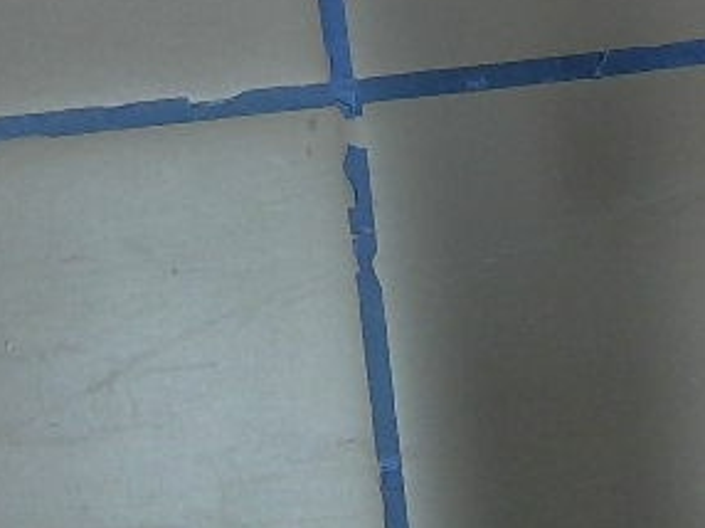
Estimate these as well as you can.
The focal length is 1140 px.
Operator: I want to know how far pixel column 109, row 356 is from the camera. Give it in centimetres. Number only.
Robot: 48.4
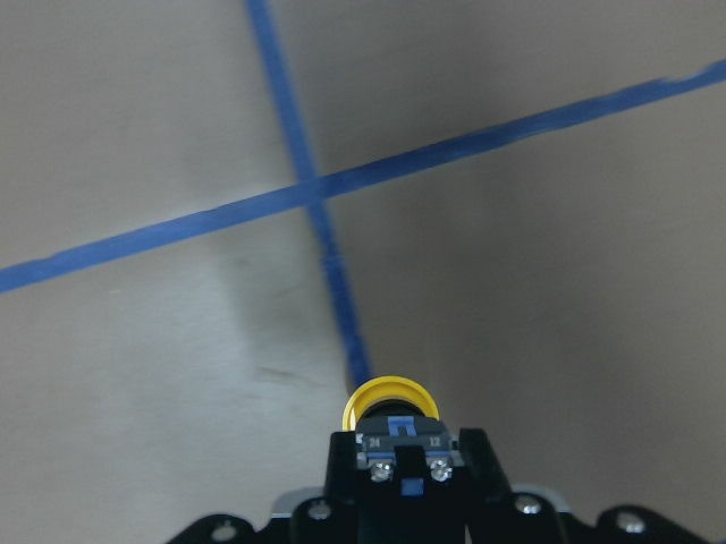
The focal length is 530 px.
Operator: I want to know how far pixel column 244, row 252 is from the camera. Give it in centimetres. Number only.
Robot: 23.8
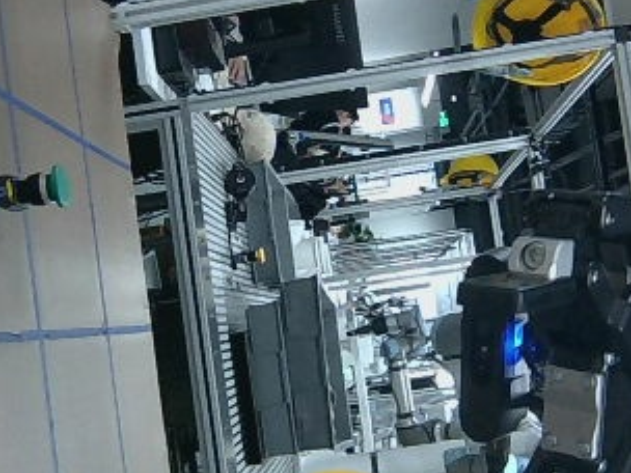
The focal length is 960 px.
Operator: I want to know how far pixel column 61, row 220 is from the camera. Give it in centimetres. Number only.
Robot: 107.6
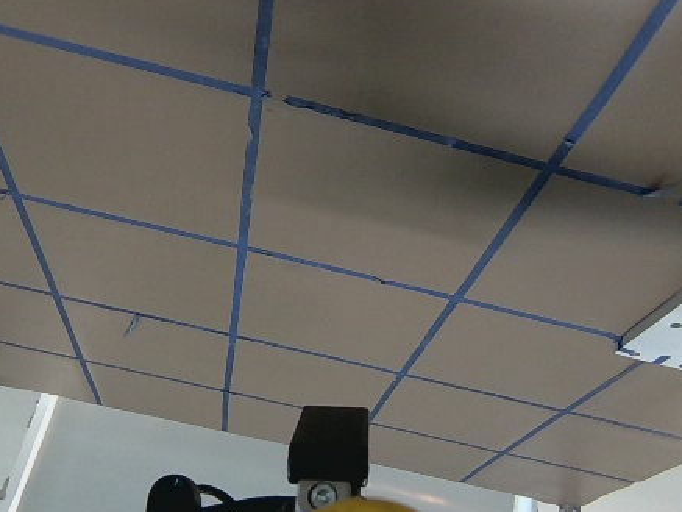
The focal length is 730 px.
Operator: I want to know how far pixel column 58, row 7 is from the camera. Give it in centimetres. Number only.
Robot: 52.7
